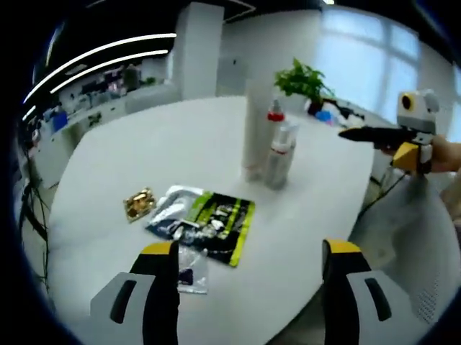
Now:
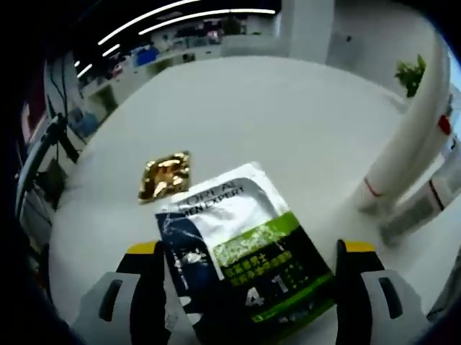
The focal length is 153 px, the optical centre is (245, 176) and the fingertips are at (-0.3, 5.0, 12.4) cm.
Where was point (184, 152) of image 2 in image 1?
[146, 188]
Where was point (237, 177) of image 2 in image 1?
[177, 190]
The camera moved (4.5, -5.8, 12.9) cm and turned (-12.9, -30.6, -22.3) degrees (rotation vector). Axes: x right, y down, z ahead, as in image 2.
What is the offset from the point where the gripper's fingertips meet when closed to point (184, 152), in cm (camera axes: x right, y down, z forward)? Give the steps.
Match in image 1: (146, 188)
Lens distortion: too large to triangulate
Estimated depth ≈ 18.3 cm
Right of the camera ≈ -7.8 cm
Down from the camera ≈ -3.2 cm
Offset = (right, down, depth) - fingertips = (-7.8, -3.2, 18.3) - (-0.3, 5.0, 12.4) = (-7.5, -8.2, 5.9) cm
If I closed now, would that point be between the fingertips? no
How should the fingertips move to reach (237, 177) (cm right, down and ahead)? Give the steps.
Match in image 1: (177, 190)
Lens distortion: too large to triangulate
Estimated depth ≈ 15.7 cm
Right of the camera = (x - centre x) × depth / focal length = (237 - 245) × 15.7 / 153 = -0.8 cm
Down from the camera = (y - centre y) × depth / focal length = (177 - 176) × 15.7 / 153 = 0.1 cm
Offset = (right, down, depth) - fingertips = (-0.8, 0.1, 15.7) - (-0.3, 5.0, 12.4) = (-0.5, -4.9, 3.3) cm
If I closed now, would that point be between the fingertips? no
